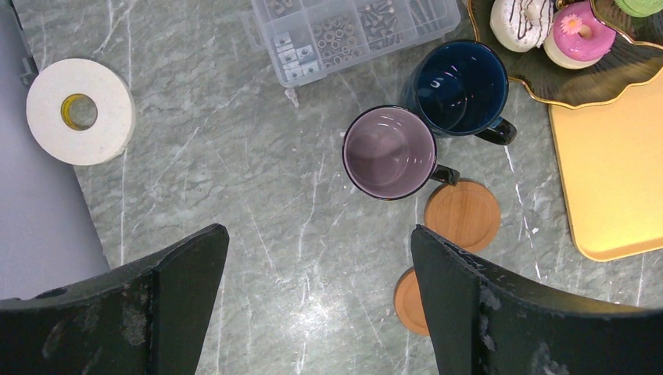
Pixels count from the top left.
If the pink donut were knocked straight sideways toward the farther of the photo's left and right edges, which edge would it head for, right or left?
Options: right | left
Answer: left
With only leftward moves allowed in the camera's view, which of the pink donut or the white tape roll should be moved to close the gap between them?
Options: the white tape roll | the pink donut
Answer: the pink donut
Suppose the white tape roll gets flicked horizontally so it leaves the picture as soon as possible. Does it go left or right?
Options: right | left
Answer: left
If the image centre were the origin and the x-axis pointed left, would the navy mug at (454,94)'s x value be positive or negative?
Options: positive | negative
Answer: negative
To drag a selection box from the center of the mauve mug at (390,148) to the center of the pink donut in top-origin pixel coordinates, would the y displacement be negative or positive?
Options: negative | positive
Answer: negative
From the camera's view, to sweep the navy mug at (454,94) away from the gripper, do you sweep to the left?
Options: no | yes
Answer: no
